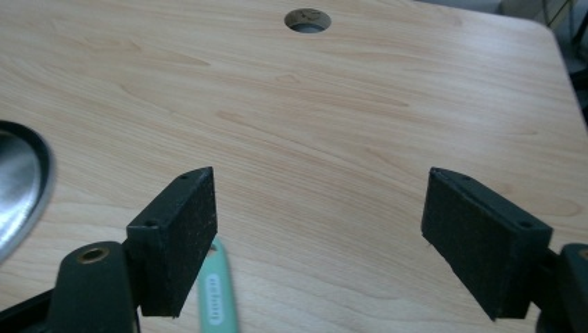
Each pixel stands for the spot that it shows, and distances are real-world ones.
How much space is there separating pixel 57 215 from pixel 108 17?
234 millimetres

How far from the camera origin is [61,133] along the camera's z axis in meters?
0.22

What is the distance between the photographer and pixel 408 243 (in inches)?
6.97

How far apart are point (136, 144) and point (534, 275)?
22.5 cm

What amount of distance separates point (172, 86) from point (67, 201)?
0.12 m

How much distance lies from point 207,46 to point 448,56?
0.23 meters

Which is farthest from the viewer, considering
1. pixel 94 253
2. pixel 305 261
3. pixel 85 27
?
pixel 85 27

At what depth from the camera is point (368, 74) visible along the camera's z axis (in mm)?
268

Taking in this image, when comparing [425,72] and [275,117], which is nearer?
[275,117]

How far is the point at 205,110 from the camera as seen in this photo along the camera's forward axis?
236mm

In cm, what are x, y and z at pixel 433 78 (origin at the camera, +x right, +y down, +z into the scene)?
(12.4, -7.8, 26.6)

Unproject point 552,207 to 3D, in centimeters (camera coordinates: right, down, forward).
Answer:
(16.8, 2.7, 19.3)

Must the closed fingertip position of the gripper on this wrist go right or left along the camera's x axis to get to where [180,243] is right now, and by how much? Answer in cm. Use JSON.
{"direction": "left", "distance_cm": 3.5}

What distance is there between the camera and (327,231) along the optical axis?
180 mm

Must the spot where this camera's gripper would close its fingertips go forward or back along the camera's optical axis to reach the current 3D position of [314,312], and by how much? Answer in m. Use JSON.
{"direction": "forward", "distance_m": 0.041}

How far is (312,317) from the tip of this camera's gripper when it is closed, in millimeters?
81

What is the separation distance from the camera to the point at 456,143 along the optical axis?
22.3cm

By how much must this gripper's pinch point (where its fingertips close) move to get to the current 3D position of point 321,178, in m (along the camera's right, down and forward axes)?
(0.010, 0.002, 0.089)

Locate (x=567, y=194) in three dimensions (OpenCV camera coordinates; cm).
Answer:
(18.3, 1.9, 19.9)

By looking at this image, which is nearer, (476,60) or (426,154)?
(426,154)

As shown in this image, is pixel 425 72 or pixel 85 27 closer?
pixel 425 72

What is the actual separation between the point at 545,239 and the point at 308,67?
0.23 metres

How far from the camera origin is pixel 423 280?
6.48 inches

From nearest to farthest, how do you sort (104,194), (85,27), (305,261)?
1. (305,261)
2. (104,194)
3. (85,27)

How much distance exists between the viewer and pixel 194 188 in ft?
0.26

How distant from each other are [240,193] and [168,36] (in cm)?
19.8

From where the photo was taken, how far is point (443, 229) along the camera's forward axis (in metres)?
0.09
